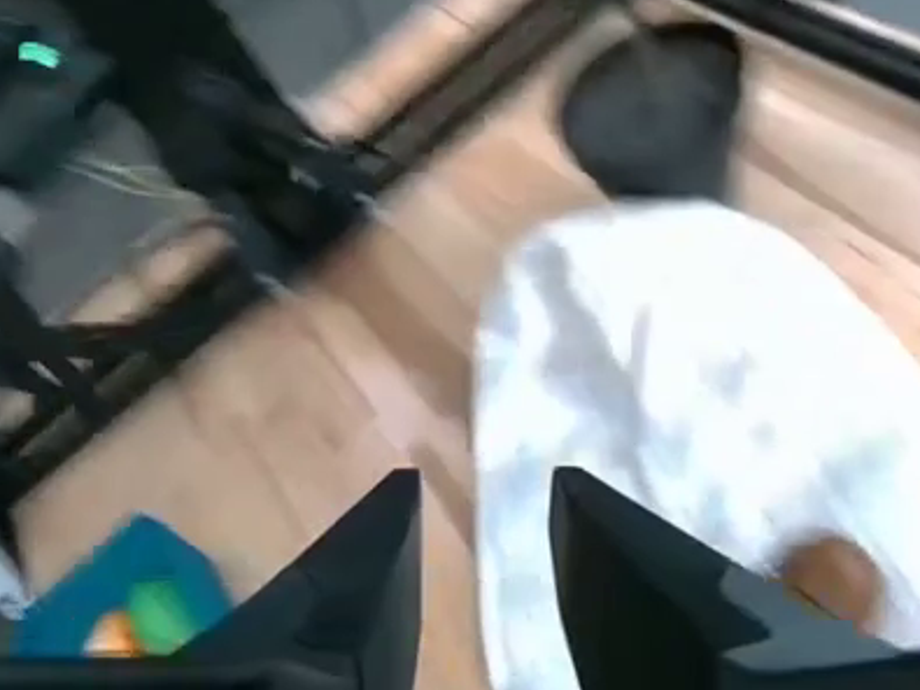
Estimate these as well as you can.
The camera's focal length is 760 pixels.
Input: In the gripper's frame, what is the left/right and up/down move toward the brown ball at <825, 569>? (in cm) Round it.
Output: right by 17 and down by 15
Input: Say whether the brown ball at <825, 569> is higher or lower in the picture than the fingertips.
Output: lower
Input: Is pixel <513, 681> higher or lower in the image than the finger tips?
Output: lower
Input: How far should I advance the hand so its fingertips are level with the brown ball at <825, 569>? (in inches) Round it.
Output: 7
